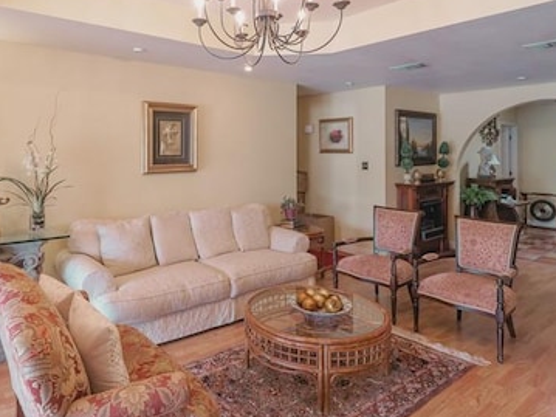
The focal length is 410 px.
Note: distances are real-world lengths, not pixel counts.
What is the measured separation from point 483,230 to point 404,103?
9.57 feet

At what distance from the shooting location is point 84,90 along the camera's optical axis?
3521 mm

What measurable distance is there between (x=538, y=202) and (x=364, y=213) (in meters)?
4.43

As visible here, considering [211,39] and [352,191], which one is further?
[352,191]

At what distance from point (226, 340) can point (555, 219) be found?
295 inches

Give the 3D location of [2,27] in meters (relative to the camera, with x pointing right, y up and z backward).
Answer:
(-2.05, 1.35, -2.67)

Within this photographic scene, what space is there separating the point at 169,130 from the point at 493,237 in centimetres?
311

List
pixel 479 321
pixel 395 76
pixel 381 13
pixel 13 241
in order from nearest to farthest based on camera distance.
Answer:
pixel 13 241 < pixel 381 13 < pixel 479 321 < pixel 395 76

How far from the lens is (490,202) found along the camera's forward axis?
7502 mm

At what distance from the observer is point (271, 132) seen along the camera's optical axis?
5.10 metres

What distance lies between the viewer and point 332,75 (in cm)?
487

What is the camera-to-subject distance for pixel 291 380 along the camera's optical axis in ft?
9.39

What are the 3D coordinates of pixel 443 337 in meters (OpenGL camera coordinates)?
(1.29, -0.99, -3.65)

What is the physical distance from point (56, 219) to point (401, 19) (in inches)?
134

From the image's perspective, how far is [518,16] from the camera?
2.86 meters

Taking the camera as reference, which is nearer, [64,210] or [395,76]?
[64,210]

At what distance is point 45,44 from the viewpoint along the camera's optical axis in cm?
316

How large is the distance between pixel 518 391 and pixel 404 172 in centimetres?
374

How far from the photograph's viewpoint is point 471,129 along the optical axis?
6.59m

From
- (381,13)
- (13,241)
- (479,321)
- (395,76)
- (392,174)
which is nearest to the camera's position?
(13,241)

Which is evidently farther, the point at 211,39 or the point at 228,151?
the point at 228,151

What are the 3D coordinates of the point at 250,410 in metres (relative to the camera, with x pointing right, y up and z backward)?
(-0.19, -1.13, -2.54)

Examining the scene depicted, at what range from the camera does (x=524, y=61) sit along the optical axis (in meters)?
4.39
